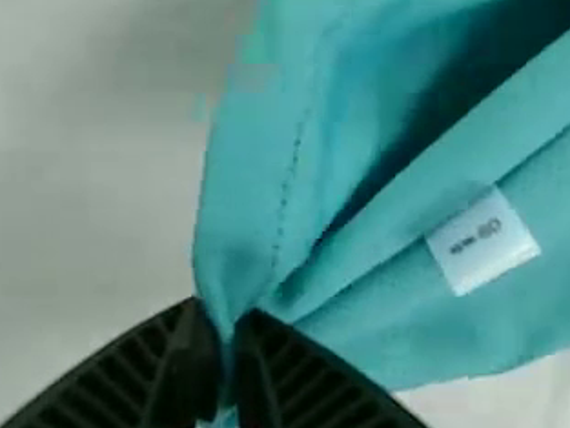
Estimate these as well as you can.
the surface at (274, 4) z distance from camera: 6.0 inches
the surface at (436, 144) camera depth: 6.6 inches
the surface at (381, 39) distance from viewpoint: 6.4 inches
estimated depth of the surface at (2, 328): 8.0 inches
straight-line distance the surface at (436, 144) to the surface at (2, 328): 4.5 inches
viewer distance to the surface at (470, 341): 7.4 inches
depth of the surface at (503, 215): 7.0 inches
